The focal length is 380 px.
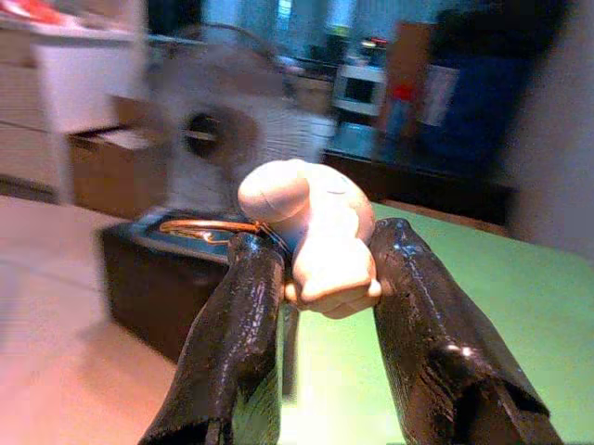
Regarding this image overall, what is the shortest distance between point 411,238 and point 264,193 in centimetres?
3.6

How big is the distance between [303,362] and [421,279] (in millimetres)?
278

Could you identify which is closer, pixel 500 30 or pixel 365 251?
pixel 365 251

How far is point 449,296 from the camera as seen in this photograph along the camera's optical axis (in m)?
0.064

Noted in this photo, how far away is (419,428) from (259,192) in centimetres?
5.9

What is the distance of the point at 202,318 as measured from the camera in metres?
0.066

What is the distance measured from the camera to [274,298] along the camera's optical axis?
6.9cm

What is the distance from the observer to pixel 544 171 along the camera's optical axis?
79.7 cm

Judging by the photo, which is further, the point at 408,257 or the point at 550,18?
the point at 550,18

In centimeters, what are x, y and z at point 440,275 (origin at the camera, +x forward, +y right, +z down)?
(6.9, 2.7, 1.1)

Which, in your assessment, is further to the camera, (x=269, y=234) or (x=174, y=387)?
(x=269, y=234)

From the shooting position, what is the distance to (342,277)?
7.9 cm

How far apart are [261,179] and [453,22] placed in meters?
1.193

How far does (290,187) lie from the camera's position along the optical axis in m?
0.089

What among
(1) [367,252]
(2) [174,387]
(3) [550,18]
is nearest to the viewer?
(2) [174,387]

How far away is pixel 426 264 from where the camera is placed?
72 mm

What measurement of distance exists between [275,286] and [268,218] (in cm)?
2.3

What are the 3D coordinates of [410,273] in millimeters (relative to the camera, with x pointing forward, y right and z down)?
(71, 22, 11)

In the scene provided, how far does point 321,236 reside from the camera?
8.8cm

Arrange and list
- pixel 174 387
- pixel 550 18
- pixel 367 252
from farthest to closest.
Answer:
pixel 550 18
pixel 367 252
pixel 174 387

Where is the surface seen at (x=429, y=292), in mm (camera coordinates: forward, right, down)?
(65, 24, 13)

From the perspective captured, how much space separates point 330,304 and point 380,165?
987 millimetres

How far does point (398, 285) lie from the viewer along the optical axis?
0.072 m
